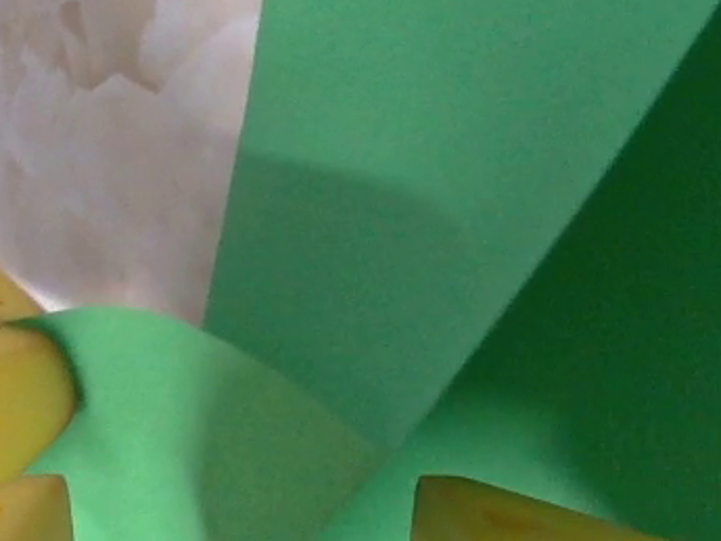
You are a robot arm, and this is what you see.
(1) How long would a straight line from the surface at (617, 78) to the surface at (536, 406) be?
Solution: 4.1 centimeters
(2) How long would a straight line from the surface at (684, 435) to the surface at (155, 36) be?
Solution: 11.6 centimeters
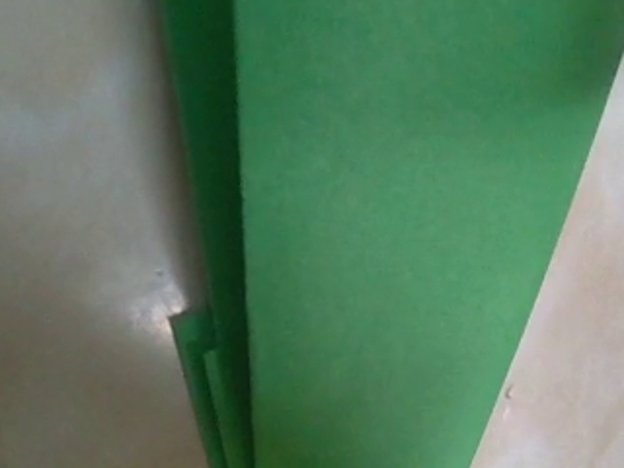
(3) How long would a straight line from the surface at (584, 98) to the surface at (435, 127) be?
Solution: 2.1 centimeters
(4) How long would a straight line from the surface at (316, 451) to the surface at (572, 131) be?
Solution: 4.2 centimeters
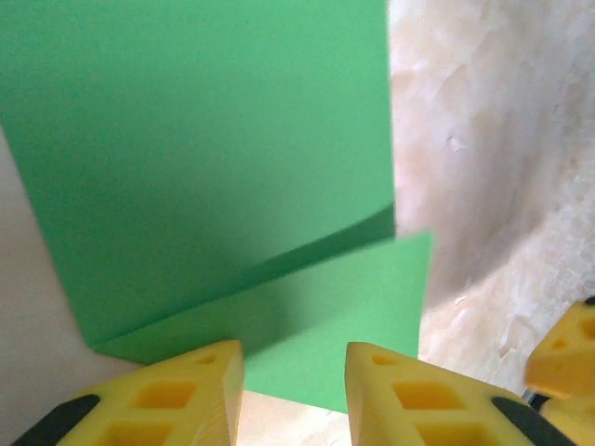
(5) How long would a straight line from the surface at (585, 131) to the surface at (244, 198) be?
Solution: 28.5 centimeters
(6) How long would a straight line from the surface at (262, 97) to the surface at (113, 287) be?
Solution: 5.5 centimeters
